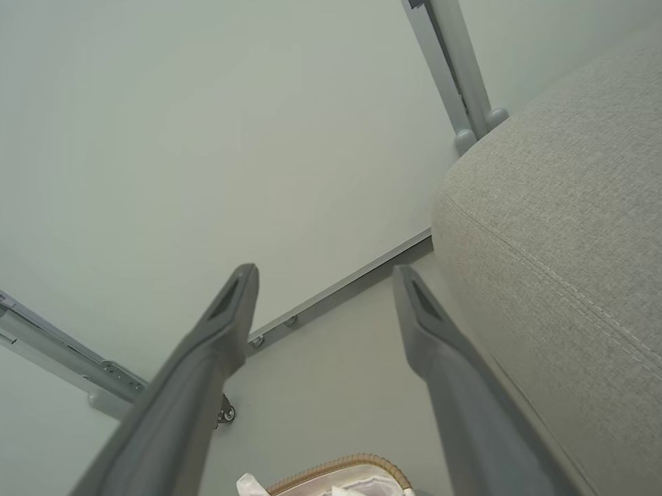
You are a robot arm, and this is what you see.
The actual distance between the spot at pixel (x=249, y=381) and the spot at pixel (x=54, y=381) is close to 410 millimeters.
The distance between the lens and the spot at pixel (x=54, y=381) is 636 millimeters.
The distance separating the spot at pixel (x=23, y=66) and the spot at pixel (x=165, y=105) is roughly 214 millimeters.
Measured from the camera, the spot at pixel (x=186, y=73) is 533 millimeters away.
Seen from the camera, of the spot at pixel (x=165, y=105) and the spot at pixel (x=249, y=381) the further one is the spot at pixel (x=249, y=381).
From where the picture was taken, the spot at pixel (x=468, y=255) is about 341 millimeters away.
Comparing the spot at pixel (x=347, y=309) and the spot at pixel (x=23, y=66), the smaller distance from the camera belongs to the spot at pixel (x=23, y=66).
